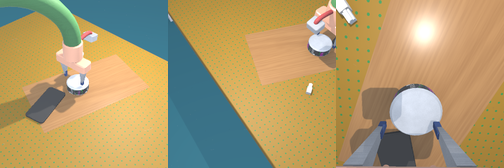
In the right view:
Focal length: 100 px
The phone at x=396, y=150: nearer than 4.7 cm to the end effector's fingertips? Format: JSON
Answer:
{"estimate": false}
Estimate how far the plug at x=344, y=10 sits to the left or right of the gripper tips. [centimetres] Format: JSON Positive means left.
Answer:
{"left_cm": 9.1}
Would the plug at x=344, y=10 remain out ahead of the end effector after it moves 7 cm forward? Format: JSON
Answer:
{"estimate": false}
As the gripper's camera sees it, which way, up or down, to aim at the plug at x=344, y=10? Format: JSON
Answer:
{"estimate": "up"}
